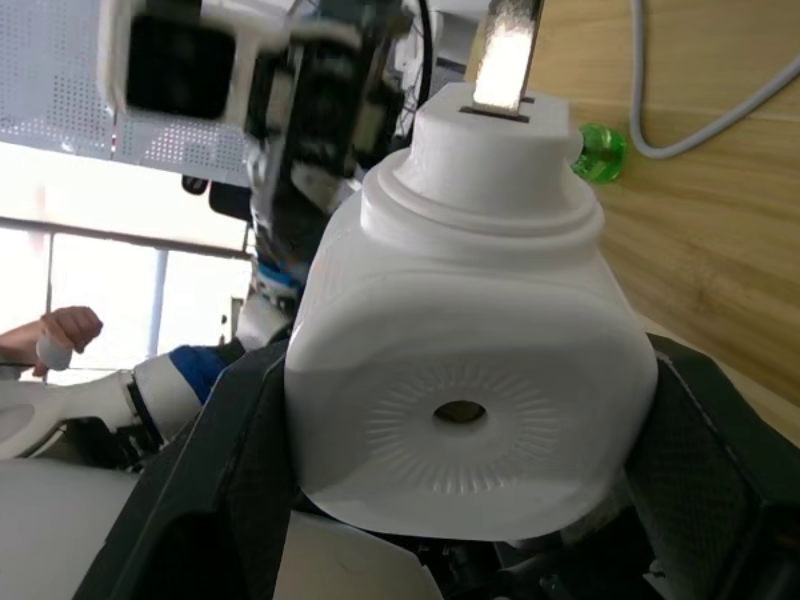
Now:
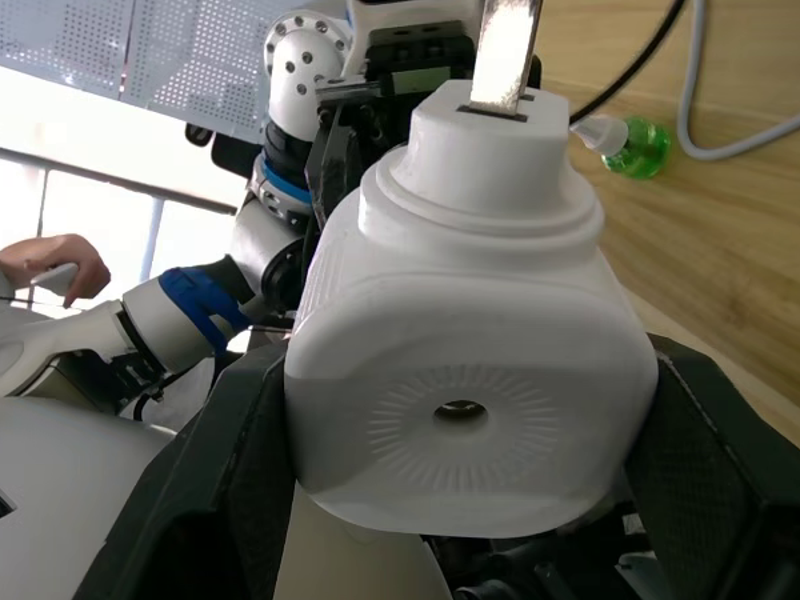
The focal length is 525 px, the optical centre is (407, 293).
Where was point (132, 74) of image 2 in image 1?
[122, 134]
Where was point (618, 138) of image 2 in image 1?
[577, 144]
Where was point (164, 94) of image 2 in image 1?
[154, 149]
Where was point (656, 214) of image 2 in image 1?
[621, 215]
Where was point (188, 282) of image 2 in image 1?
moved
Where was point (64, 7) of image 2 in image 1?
[53, 79]
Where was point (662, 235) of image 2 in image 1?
[628, 235]
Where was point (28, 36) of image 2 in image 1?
[21, 110]
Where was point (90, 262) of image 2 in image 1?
[89, 319]
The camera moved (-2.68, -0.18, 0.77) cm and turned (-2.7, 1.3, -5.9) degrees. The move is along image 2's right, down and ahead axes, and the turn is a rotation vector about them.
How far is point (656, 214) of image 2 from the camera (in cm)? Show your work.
In image 1: (621, 215)
Lens distortion: small
Corrected for the turn = (621, 215) rotated by (2.7, -1.3, 5.9) degrees = (617, 212)
Shift in x = 617 − 656 = -39 px
Pixels from centre = 617 − 407 = 210 px
Depth = (focal length × move right − pixels from centre × move ahead) / shift = (525 × (-2.68) − 210 × 0.77) / (-39) = (-1407 − 161.7) / (-39) = -1568.7 / (-39) = 40.2 cm
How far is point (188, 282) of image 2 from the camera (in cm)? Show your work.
In image 1: it moved, so can't triangulate
Depth by eye ≈ 34.2 cm
